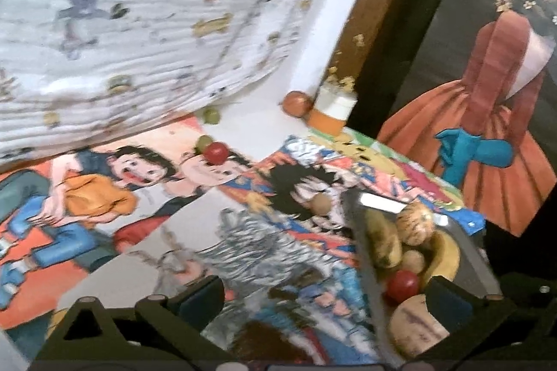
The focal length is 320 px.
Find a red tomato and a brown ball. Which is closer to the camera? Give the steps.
Red tomato: at (404, 284), depth ≈ 27.8 cm
Brown ball: at (321, 203), depth ≈ 36.4 cm
Comparison: 27.8 < 36.4
Closer to the camera: red tomato
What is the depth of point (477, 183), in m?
0.916
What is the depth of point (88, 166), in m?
0.251
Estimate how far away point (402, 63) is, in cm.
85.7
